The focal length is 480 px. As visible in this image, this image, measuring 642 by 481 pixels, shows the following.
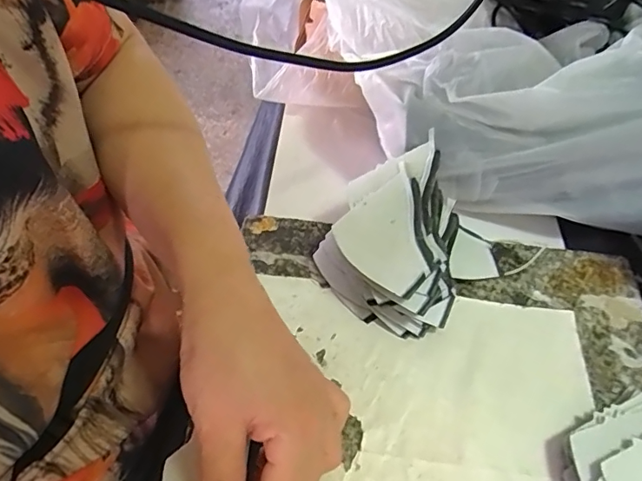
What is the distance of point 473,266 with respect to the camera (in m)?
0.36

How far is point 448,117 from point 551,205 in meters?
0.12

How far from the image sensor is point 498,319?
35.0 cm

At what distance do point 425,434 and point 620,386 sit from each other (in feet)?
0.43

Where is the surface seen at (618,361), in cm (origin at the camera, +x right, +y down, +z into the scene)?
(19.6, 8.0, 33.5)

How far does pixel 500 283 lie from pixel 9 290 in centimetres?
31.9

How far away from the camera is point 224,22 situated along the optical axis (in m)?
1.97

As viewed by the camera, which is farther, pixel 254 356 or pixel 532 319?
pixel 532 319

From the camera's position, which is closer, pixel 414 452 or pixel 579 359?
pixel 414 452

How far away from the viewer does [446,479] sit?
0.29 metres

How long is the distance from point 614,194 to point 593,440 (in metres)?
0.20

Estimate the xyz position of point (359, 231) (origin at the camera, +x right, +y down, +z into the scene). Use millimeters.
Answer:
(26, -6, 340)

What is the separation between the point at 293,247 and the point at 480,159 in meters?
0.16

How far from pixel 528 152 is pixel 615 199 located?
0.280 feet

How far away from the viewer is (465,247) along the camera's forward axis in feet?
1.23

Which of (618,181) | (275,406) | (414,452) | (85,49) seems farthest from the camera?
(618,181)

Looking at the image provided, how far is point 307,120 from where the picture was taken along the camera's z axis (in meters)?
0.51

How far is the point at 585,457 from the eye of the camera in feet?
0.92

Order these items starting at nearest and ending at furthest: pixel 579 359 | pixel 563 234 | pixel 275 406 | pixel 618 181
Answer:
pixel 275 406
pixel 579 359
pixel 618 181
pixel 563 234

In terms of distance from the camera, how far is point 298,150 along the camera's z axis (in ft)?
1.60

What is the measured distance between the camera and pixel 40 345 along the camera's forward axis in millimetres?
275

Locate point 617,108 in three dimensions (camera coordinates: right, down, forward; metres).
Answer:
(0.202, -0.090, 0.347)

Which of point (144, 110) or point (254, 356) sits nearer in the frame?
point (254, 356)
